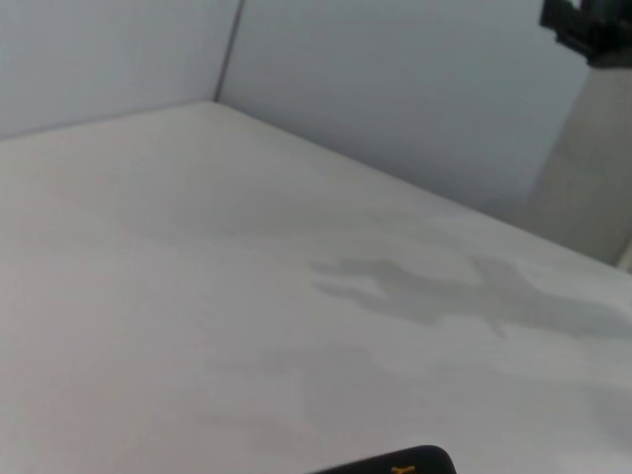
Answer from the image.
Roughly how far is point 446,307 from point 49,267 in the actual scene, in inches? 10.8 in
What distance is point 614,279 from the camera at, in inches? 26.9 in
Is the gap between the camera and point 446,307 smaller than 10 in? Nope
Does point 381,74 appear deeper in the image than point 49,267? Yep
